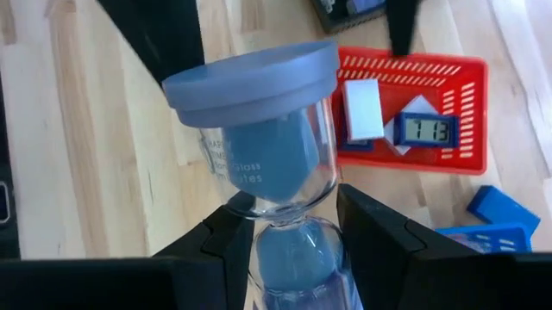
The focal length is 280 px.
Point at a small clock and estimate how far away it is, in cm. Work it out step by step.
Pixel: (426, 130)
Edges: (394, 128), (457, 132)
Apparent size = √((457 - 394)² + (132 - 128)²) = 63 px
Physical size ≈ 6.3 cm
Distance from the camera = focal length · physical size / apparent size = 280 · 6.3 / 63 = 28.0 cm
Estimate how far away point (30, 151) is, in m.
0.32
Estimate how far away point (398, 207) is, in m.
0.31
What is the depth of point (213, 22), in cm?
33.2
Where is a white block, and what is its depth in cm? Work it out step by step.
Pixel: (360, 91)
Edges: (360, 80), (366, 139)
Apparent size = √((366 - 360)² + (139 - 80)²) = 59 px
Physical size ≈ 6.1 cm
Distance from the camera = focal length · physical size / apparent size = 280 · 6.1 / 59 = 28.9 cm
